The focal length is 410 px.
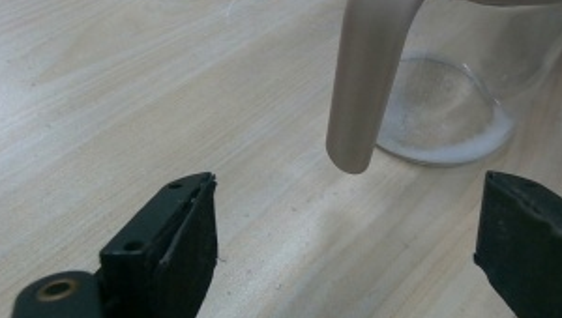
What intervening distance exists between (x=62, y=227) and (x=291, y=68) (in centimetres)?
12.5

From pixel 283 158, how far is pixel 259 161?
10mm

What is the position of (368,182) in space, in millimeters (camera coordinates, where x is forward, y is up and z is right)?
(166, -10, 36)

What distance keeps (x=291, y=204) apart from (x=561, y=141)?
129 millimetres

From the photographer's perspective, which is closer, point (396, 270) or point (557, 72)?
point (396, 270)

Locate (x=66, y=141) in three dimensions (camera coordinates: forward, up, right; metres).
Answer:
(0.183, 0.007, -0.091)

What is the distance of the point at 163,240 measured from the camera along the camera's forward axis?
71 mm

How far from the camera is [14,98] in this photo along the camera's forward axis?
20.0 centimetres

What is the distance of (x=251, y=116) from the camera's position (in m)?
0.19

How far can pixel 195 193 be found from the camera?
0.287 feet

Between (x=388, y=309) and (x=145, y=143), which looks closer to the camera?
(x=388, y=309)

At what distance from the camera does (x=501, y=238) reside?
0.08 m

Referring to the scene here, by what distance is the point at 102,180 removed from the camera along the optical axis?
0.556ft

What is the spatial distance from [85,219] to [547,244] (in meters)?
0.15

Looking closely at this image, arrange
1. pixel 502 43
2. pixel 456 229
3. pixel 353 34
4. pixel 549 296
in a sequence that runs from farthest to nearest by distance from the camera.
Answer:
pixel 456 229
pixel 502 43
pixel 353 34
pixel 549 296

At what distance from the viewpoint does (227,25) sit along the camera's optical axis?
0.23 meters

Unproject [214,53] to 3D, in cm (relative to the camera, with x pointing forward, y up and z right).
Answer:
(21.9, 5.6, -3.4)

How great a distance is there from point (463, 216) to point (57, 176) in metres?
0.16

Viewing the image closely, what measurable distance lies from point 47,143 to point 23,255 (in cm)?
5.3

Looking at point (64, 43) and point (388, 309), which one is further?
point (64, 43)

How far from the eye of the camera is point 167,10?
0.800 ft

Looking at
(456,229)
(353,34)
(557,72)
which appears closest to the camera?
(353,34)

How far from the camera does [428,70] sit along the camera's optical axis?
0.18 m
